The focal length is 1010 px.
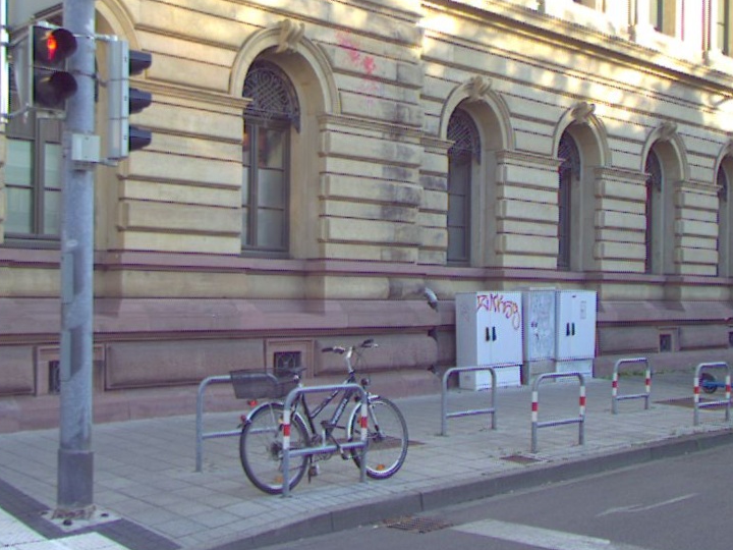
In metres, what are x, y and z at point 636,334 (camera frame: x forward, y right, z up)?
(19.16, 4.83, -1.04)

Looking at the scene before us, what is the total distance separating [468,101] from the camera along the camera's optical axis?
16.4 meters

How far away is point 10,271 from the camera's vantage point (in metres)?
9.58

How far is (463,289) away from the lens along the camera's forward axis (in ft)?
49.6

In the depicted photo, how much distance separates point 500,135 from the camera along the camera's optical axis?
16.7 m

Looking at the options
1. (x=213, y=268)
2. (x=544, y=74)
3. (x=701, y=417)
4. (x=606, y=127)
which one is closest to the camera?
(x=213, y=268)

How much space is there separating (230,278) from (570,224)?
29.6 ft

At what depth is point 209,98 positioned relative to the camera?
11.6 metres

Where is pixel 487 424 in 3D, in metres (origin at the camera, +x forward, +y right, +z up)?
(11.10, 1.26, -1.54)

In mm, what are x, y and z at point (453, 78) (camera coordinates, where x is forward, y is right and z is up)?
(15450, 1251, 2814)

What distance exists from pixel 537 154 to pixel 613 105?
2.65 meters

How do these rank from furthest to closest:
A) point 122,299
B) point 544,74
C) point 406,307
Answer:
point 544,74, point 406,307, point 122,299

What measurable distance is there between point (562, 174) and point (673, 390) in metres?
4.10

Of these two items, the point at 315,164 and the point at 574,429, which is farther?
the point at 315,164

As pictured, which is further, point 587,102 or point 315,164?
point 587,102

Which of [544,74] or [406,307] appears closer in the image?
[406,307]

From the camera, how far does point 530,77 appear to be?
1701cm

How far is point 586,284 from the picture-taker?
56.2 feet

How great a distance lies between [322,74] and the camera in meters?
13.0

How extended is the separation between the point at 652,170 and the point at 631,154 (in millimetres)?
719

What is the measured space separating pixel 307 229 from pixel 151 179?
110 inches

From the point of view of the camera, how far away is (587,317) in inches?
670

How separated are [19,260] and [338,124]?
4771 mm
